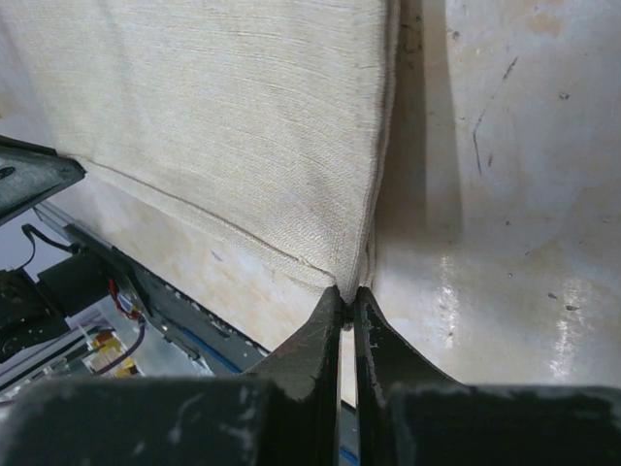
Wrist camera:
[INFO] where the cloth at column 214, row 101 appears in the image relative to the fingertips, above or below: above
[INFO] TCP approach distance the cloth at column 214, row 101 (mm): 72
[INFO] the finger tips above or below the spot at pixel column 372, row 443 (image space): above
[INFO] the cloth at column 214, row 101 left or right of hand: left
